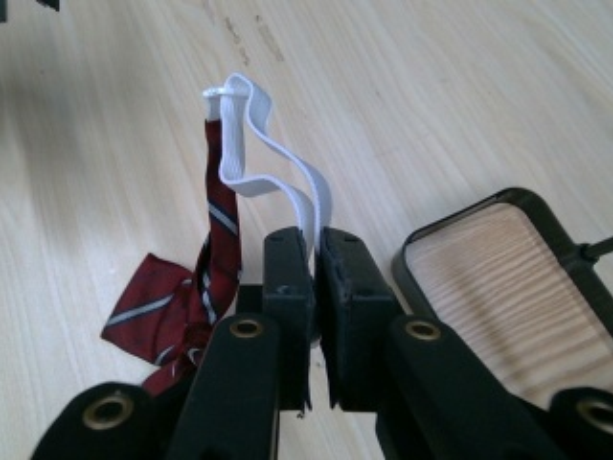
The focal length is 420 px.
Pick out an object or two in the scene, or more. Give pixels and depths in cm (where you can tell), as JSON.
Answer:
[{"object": "tie", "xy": [167, 309]}, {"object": "wooden floor", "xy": [523, 278], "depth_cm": 27.1}]

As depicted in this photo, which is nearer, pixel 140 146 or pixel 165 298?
pixel 165 298

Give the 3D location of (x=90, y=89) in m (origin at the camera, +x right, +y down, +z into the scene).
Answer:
(-0.169, -0.110, 0.310)

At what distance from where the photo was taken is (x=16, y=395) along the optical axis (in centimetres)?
23.8

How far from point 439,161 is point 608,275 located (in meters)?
0.128

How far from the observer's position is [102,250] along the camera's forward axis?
0.271m

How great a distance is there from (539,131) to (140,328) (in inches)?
12.19

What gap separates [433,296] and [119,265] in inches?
8.01

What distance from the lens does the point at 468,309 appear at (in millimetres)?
264

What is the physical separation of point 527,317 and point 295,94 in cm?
21.7

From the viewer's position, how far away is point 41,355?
24.6 cm

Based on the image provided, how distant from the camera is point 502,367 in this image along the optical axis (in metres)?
0.255

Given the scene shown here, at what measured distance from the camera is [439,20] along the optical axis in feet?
1.144

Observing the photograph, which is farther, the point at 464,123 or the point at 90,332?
the point at 464,123

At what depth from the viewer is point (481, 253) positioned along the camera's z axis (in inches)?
10.84

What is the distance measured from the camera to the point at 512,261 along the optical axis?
27.4 centimetres

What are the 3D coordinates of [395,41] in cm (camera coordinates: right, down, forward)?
(7.0, -15.1, 33.9)
